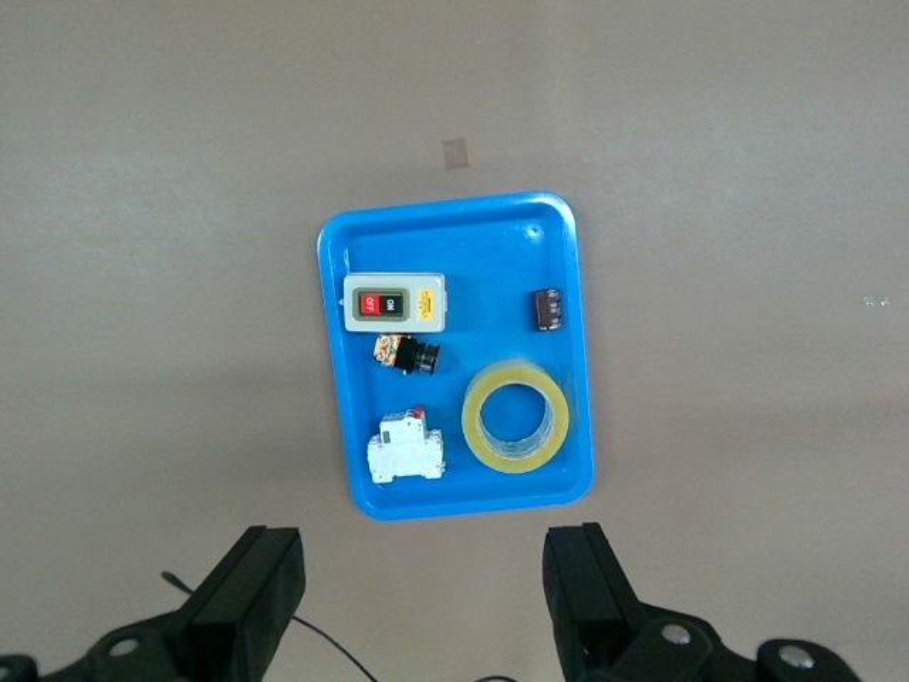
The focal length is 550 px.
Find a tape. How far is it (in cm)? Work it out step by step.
Location: (521, 455)
Endpoints: (515, 360), (515, 472)
Size in the image = 472 - 360 = 112 px
Actual size ≈ 11.8 cm
Depth = focal length * actual size / size in the image = 550 * 11.8 / 112 = 57.9 cm
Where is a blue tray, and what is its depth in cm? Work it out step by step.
Location: (503, 247)
Endpoints: (442, 202), (474, 512)
Size in the image = sqrt((474 - 442)^2 + (512 - 202)^2) = 312 px
Actual size ≈ 32.8 cm
Depth = focal length * actual size / size in the image = 550 * 32.8 / 312 = 57.8 cm
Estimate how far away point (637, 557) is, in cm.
63.5
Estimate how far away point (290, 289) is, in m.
0.595
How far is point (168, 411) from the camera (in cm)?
61.8
